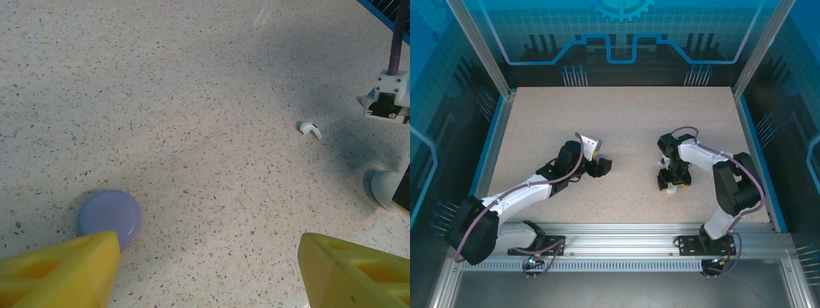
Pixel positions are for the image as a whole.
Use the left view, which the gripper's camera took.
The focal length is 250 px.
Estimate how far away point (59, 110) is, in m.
0.247
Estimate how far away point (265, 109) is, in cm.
31.8
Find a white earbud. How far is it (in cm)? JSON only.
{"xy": [310, 128], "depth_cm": 30.8}
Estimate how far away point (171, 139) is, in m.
0.263
